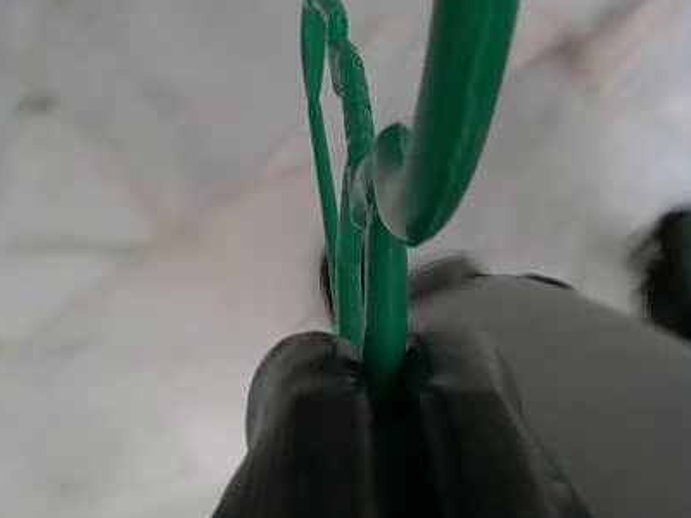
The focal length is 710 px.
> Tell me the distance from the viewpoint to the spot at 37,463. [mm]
Roughly 634mm
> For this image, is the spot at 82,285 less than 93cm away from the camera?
Yes
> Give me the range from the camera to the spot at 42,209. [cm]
Roughly 61.6cm
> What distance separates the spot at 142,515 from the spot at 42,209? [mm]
Roughly 297mm
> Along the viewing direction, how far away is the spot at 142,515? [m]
Roughly 0.641m
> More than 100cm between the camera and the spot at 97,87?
No
